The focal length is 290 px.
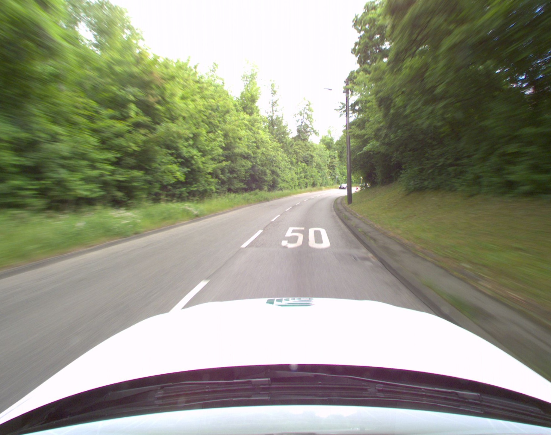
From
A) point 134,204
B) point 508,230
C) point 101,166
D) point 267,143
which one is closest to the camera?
point 508,230

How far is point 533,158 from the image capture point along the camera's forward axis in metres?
5.95

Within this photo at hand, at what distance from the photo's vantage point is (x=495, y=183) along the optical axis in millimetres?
7528

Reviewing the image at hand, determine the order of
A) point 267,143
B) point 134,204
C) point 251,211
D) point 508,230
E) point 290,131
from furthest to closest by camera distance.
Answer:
point 290,131, point 267,143, point 251,211, point 134,204, point 508,230

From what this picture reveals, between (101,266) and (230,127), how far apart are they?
51.5 feet

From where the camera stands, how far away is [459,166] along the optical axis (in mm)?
10418

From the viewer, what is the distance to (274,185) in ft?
137

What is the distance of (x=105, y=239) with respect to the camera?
7.88 meters

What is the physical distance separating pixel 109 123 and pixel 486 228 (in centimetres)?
1093

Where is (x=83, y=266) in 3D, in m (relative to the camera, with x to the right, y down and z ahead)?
(-3.70, 0.91, 5.88)

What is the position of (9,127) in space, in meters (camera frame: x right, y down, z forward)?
(-5.98, -2.01, 6.60)

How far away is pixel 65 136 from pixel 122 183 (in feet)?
15.6

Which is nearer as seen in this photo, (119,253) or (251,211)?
(119,253)

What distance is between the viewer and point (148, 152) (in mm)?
11661

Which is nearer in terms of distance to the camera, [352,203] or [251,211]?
[251,211]

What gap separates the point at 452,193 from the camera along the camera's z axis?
407 inches

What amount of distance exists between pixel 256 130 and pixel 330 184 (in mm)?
44775

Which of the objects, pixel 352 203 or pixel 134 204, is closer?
pixel 134 204

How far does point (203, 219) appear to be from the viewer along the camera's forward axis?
13.9 m

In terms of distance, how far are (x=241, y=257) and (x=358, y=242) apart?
3.56m

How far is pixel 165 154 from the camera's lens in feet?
40.9

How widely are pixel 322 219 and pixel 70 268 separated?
10.9 meters

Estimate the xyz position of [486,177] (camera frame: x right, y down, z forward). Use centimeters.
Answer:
(576, -109, 763)
